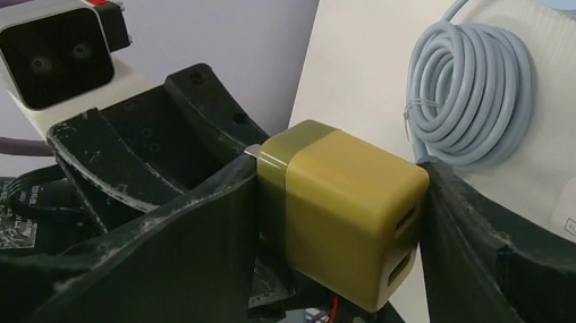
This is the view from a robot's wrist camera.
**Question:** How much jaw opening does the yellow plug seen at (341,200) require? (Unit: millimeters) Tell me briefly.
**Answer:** The yellow plug seen at (341,200) measures 47 millimeters across.

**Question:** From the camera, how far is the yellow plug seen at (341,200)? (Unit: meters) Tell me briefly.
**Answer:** The estimated depth of the yellow plug seen at (341,200) from the camera is 0.111 meters.

